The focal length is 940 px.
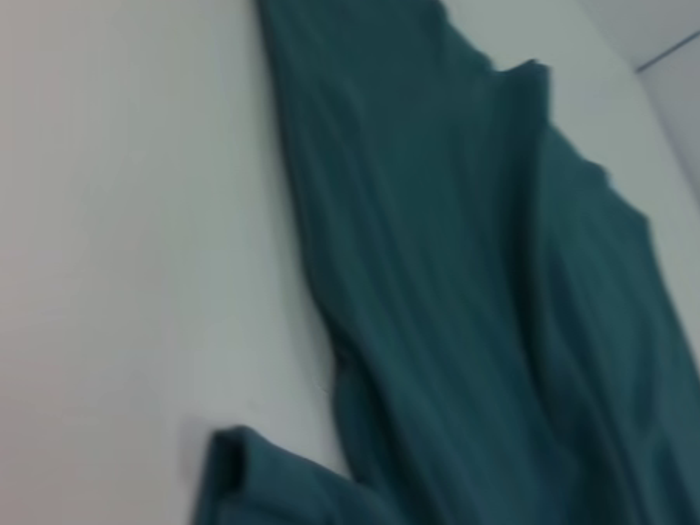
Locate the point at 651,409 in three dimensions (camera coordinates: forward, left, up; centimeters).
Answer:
(56.0, -17.6, -8.6)

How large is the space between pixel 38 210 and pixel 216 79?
12.7 centimetres

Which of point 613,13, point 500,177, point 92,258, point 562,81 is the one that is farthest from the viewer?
point 613,13

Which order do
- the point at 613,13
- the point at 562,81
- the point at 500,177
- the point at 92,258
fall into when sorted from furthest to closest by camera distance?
the point at 613,13, the point at 562,81, the point at 500,177, the point at 92,258

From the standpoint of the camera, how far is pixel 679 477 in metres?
0.53

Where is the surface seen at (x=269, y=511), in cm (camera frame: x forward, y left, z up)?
(26.2, 2.2, -6.8)

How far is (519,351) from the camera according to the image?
0.45m

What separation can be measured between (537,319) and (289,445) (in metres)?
0.22

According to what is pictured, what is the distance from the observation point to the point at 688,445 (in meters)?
0.58

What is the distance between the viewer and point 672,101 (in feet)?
4.09

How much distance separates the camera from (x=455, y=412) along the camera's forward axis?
37.2cm

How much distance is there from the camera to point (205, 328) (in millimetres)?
279

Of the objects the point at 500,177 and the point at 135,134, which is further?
the point at 500,177

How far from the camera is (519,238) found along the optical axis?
20.25 inches

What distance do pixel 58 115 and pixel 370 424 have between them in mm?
137

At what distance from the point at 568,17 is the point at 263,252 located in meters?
0.84

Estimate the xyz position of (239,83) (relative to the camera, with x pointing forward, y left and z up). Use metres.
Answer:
(0.371, 0.043, 0.071)

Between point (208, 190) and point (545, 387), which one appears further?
point (545, 387)

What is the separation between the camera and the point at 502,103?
25.11 inches

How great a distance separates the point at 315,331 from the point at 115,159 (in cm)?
9.1

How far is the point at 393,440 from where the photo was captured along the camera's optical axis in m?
0.31

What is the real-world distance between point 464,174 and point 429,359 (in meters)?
0.17

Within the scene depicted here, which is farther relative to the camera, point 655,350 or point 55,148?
point 655,350
